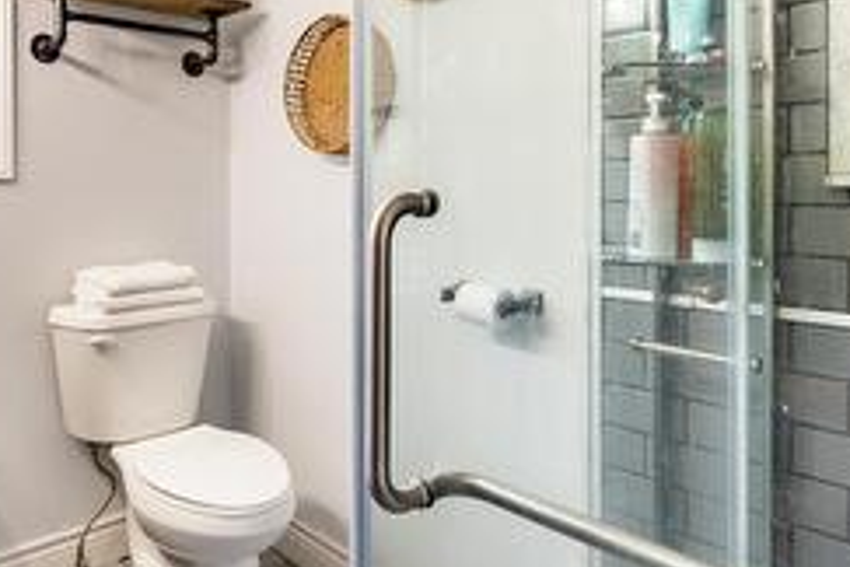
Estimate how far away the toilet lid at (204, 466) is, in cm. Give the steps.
Opposite edges: (116, 450), (293, 490)
Actual size ≈ 41.5 cm
Apparent size = √((293 - 116)² + (490 - 450)²) = 181 px
Focal length ≈ 720 px
Distance from the camera = focal length · actual size / apparent size = 720 · 41.5 / 181 = 165.1 cm
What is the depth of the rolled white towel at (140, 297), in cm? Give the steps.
Opposite edges: (76, 305), (205, 295)
Actual size ≈ 34.1 cm
Apparent size = √((205 - 76)² + (305 - 295)²) = 129 px
Distance from the camera = focal length · actual size / apparent size = 720 · 34.1 / 129 = 190.3 cm
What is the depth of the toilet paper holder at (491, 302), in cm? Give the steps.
Opposite edges: (438, 297), (544, 310)
Actual size ≈ 17.6 cm
Apparent size = √((544 - 438)² + (310 - 297)²) = 107 px
Distance from the camera = focal length · actual size / apparent size = 720 · 17.6 / 107 = 118.4 cm
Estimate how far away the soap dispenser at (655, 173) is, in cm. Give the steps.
Opposite edges: (659, 87), (653, 261)
Actual size ≈ 27.8 cm
Apparent size = √((659 - 653)² + (261 - 87)²) = 174 px
Distance from the camera = focal length · actual size / apparent size = 720 · 27.8 / 174 = 115.0 cm
